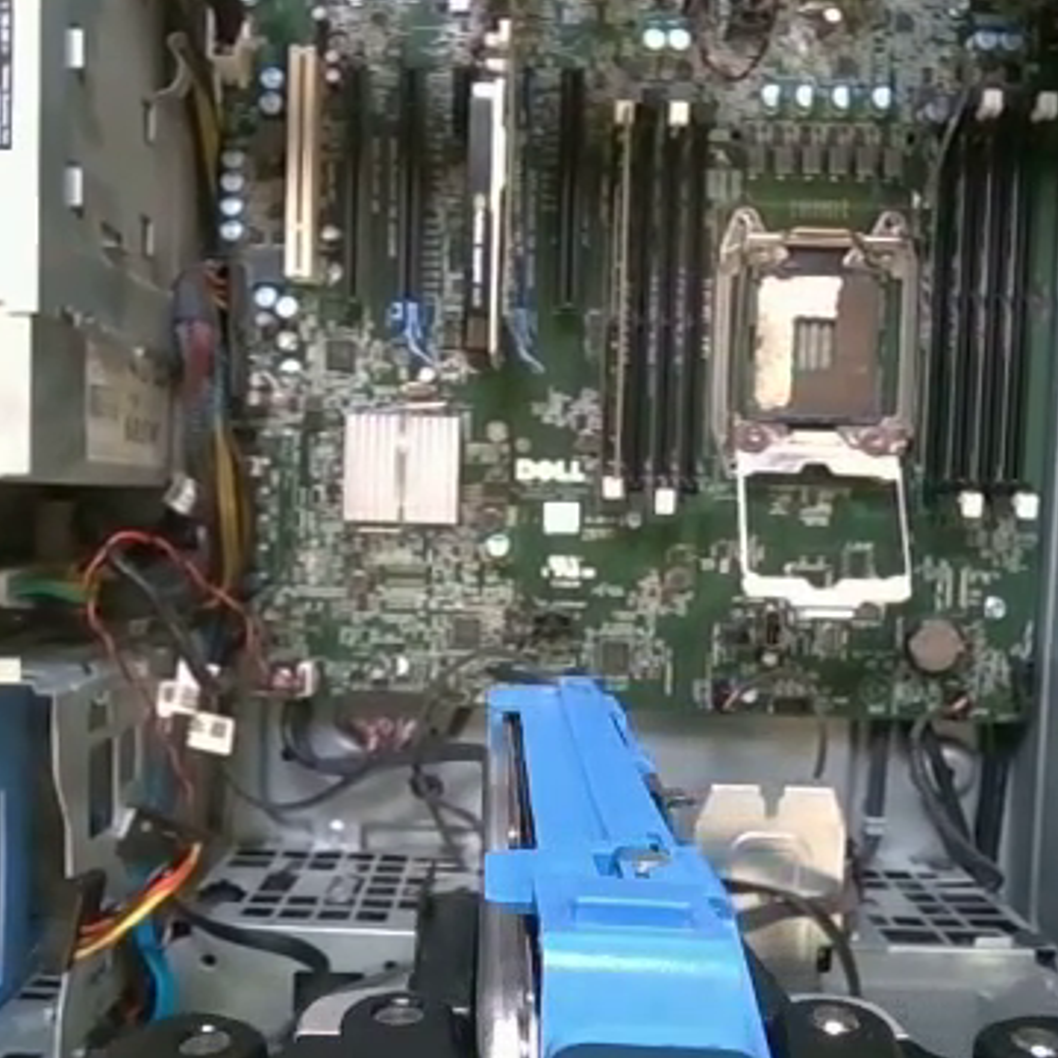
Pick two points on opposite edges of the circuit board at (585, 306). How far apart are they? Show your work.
Real span: about 31.1 cm
Edge pixels: (244, 295), (1051, 323)
Span in the image = sqrt((1051 - 244)^2 + (323 - 295)^2) = 807 px
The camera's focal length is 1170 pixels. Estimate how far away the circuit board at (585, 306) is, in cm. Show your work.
Depth = focal length * real span / span in the image = 1170 * 31.1 / 807 = 45.1 cm
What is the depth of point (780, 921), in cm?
37.4
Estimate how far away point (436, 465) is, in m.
0.446
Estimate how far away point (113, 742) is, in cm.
37.3
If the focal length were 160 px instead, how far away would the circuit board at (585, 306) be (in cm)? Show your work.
Depth = focal length * real span / span in the image = 160 * 31.1 / 807 = 6.2 cm
